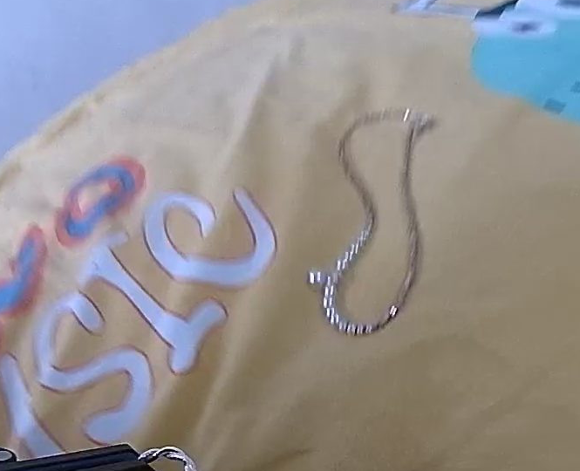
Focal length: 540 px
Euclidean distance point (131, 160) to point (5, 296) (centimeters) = 13.8
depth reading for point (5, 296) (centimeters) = 32.8
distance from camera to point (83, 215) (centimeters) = 36.7
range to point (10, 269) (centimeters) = 36.0
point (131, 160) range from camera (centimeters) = 40.6
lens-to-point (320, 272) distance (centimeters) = 23.8
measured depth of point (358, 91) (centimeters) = 36.3
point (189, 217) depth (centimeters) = 30.4
